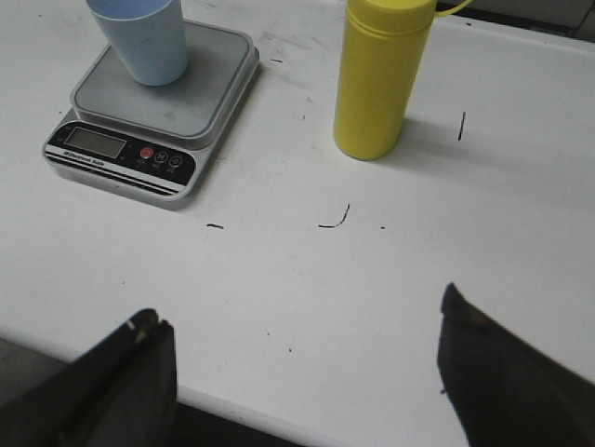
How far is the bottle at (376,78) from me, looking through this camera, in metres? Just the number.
0.341
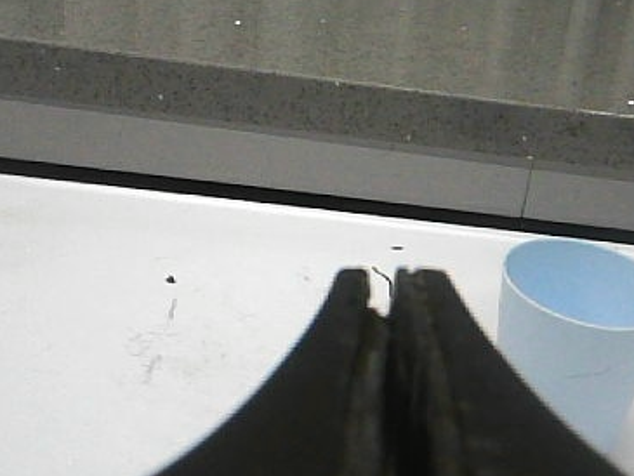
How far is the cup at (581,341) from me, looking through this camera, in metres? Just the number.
0.351
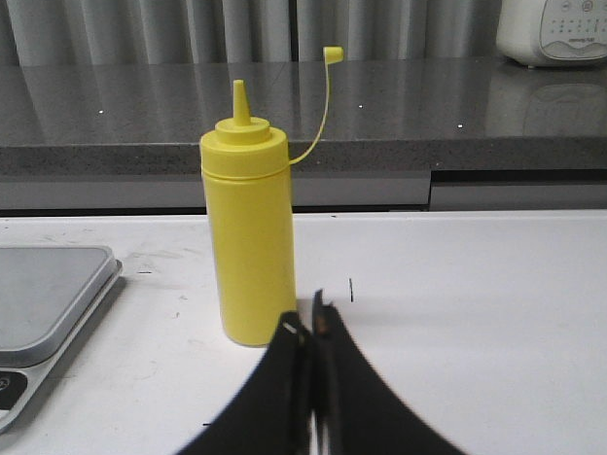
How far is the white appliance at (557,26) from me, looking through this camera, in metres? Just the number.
0.840
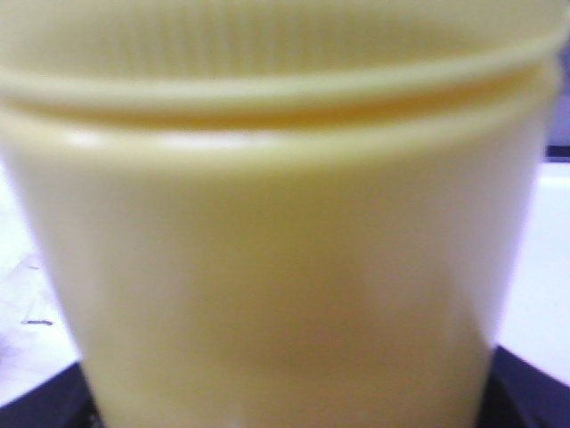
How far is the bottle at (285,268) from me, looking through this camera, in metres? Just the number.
0.107
